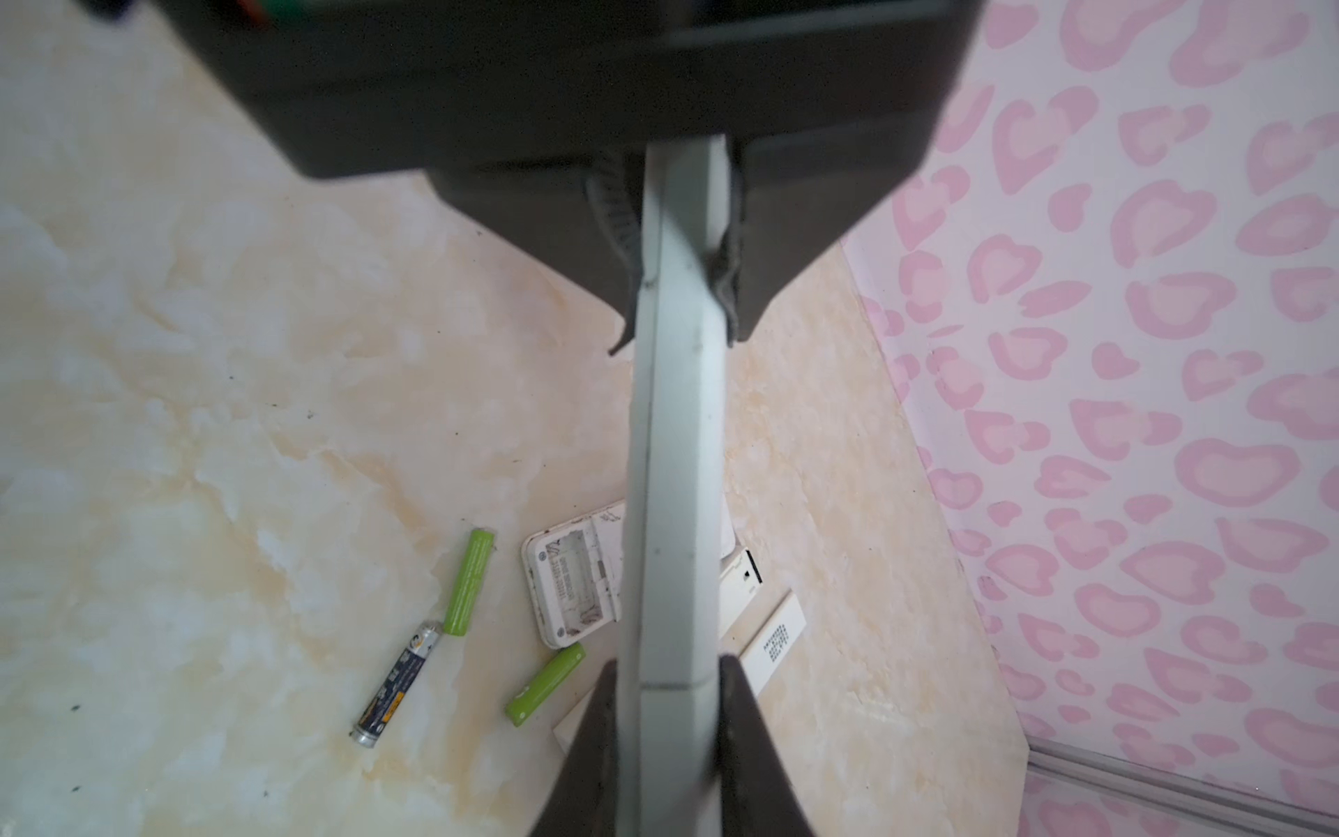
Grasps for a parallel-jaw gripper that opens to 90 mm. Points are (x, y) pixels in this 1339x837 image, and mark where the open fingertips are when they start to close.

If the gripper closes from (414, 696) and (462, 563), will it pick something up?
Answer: No

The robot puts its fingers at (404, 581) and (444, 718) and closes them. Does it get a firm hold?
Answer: Yes

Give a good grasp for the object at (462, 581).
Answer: [[368, 604], [493, 658]]

